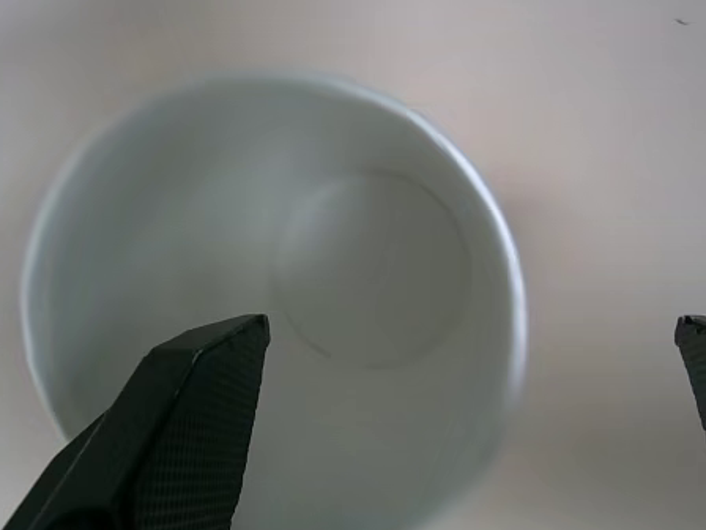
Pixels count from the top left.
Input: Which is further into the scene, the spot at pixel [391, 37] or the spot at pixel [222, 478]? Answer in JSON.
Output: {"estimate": "spot at pixel [391, 37]"}
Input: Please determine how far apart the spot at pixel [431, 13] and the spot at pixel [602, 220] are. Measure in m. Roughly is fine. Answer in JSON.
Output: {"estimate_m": 0.07}
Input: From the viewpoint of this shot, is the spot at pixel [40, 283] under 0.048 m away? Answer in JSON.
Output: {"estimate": false}
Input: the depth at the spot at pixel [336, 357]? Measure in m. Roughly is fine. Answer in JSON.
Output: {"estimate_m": 0.16}
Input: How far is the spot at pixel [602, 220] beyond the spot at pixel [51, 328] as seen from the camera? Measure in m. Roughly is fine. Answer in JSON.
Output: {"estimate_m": 0.07}
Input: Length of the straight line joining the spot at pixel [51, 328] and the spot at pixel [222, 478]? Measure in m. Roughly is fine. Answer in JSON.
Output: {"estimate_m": 0.04}
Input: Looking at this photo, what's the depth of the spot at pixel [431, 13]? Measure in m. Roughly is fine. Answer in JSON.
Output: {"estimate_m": 0.17}
